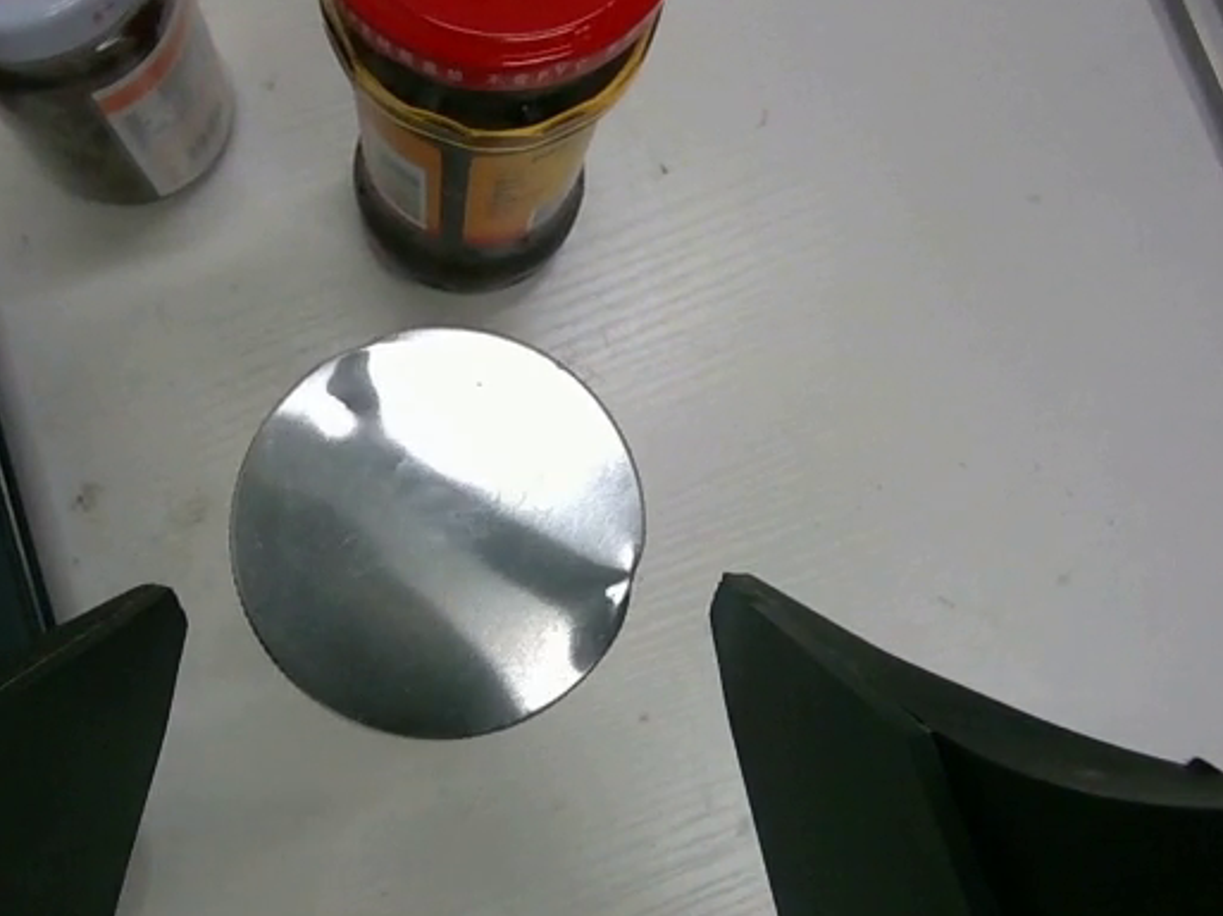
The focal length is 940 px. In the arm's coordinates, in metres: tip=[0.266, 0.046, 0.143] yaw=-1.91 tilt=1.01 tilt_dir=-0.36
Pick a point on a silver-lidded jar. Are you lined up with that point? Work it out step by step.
Silver-lidded jar: at (60, 1)
Spot straight below the gripper: (445, 602)
Gap right in the image: about -0.078 m
Gap up in the image: about 0.123 m
Image right, in the arm's axes = (cos(yaw), sin(yaw)) = (cos(-1.91), sin(-1.91)) = (-0.333, -0.943)
Image up, in the arm's axes = (-sin(yaw), cos(yaw)) = (0.943, -0.333)
Move = gap right * image right + gap up * image up = -0.078 * (-0.333, -0.943) + 0.123 * (0.943, -0.333) = (0.142, 0.033) m
New position = tip + move = (0.266, 0.046) + (0.142, 0.033) = (0.408, 0.079) m
Length of the move = sqrt(0.142^2 + 0.033^2) = 0.146 m
Lined up (within 0.02 m)? 0.146 >= 0.02, so no
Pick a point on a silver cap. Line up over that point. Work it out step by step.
Silver cap: at (437, 530)
Spot straight below the gripper: (445, 602)
Gap right in the image: about 0.000 m
Gap up in the image: about 0.009 m
Image right, in the arm's axes = (cos(yaw), sin(yaw)) = (cos(-1.91), sin(-1.91)) = (-0.333, -0.943)
Image up, in the arm's axes = (-sin(yaw), cos(yaw)) = (0.943, -0.333)
Move = gap right * image right + gap up * image up = 0.000 * (-0.333, -0.943) + 0.009 * (0.943, -0.333) = (0.008, -0.003) m
New position = tip + move = (0.266, 0.046) + (0.008, -0.003) = (0.274, 0.043) m
Length of the move = sqrt(0.008^2 + (-0.003)^2) = 0.009 m
Lined up already (within 0.02 m)? 0.009 < 0.02, so yes
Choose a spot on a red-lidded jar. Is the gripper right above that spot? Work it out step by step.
Red-lidded jar: at (489, 25)
Spot straight below the gripper: (445, 602)
Gap right in the image: about 0.008 m
Gap up in the image: about 0.093 m
Image right, in the arm's axes = (cos(yaw), sin(yaw)) = (cos(-1.91), sin(-1.91)) = (-0.333, -0.943)
Image up, in the arm's axes = (-sin(yaw), cos(yaw)) = (0.943, -0.333)
Move = gap right * image right + gap up * image up = 0.008 * (-0.333, -0.943) + 0.093 * (0.943, -0.333) = (0.085, -0.039) m
New position = tip + move = (0.266, 0.046) + (0.085, -0.039) = (0.351, 0.007) m
Length of the move = sqrt(0.085^2 + (-0.039)^2) = 0.094 m
Lined up (within 0.02 m)? 0.094 >= 0.02, so no
